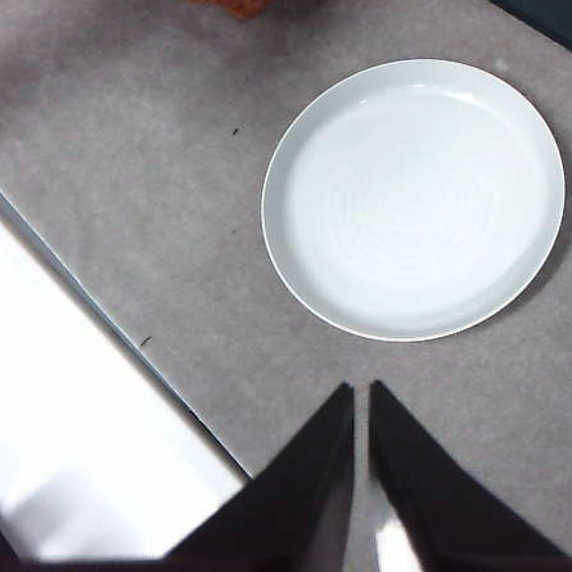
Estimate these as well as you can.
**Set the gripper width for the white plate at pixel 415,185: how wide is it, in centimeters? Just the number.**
18.6

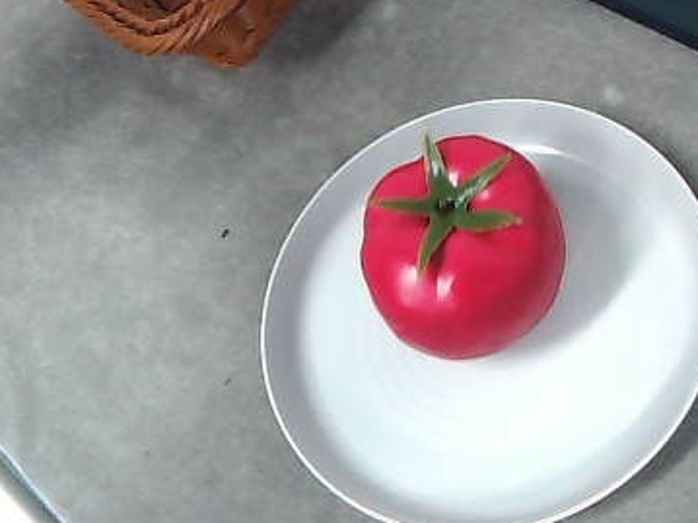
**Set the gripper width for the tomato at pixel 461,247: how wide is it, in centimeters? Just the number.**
7.5

